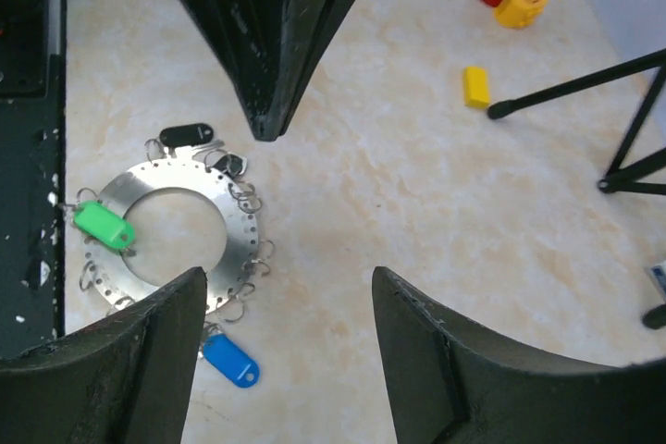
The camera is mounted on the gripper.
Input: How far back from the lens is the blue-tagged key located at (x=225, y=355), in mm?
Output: 298 mm.
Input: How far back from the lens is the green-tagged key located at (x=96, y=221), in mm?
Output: 301 mm.
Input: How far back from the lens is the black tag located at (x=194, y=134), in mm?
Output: 367 mm.
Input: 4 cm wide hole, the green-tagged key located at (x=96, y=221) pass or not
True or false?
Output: True.
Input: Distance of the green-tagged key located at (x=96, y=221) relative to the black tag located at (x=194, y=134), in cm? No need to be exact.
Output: 12 cm.
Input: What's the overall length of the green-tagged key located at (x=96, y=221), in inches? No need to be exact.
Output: 2 in.
